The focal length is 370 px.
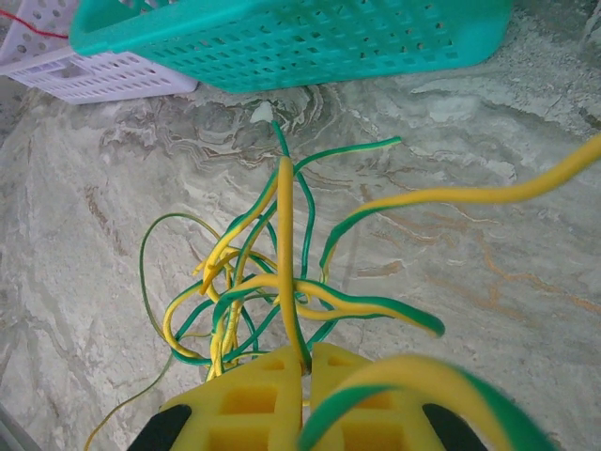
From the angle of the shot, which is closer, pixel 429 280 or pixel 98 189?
pixel 429 280

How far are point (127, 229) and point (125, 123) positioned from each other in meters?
0.126

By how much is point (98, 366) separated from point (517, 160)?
12.43 inches

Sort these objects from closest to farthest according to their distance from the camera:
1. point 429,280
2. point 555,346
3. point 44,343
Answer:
point 555,346
point 429,280
point 44,343

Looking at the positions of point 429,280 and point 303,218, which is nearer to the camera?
point 429,280

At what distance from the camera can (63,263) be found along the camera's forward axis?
35.8 cm

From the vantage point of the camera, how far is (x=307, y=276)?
20.7 centimetres

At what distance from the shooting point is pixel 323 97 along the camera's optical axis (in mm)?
241

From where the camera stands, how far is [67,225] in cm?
37.5

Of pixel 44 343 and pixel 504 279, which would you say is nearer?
pixel 504 279

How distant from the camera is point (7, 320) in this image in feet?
1.261

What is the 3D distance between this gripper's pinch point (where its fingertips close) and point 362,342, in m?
0.094

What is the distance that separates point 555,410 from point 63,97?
52.1 cm

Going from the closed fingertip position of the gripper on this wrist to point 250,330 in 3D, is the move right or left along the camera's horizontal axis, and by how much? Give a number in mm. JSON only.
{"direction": "left", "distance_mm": 31}

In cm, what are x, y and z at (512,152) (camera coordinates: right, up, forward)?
(9.8, 3.4, 16.9)

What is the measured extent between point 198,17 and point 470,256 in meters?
0.154

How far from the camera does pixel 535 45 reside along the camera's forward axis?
177mm

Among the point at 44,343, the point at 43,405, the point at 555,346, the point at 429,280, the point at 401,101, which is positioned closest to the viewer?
the point at 555,346

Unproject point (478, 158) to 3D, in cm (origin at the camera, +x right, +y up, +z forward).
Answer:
(8.5, 3.3, 17.6)

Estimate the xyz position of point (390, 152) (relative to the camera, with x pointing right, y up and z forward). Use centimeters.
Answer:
(4.9, 4.0, 20.3)

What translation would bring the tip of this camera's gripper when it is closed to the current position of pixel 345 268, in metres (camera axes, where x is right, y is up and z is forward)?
(0.022, 0.013, 0.104)

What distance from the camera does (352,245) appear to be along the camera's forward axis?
198 millimetres

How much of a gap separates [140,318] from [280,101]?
0.191 metres

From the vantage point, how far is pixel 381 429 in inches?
2.30

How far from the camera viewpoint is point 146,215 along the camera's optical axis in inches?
12.05

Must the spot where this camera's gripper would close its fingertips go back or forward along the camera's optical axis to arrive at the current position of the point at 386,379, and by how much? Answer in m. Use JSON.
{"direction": "back", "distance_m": 0.023}

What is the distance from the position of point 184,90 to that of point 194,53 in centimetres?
10.9
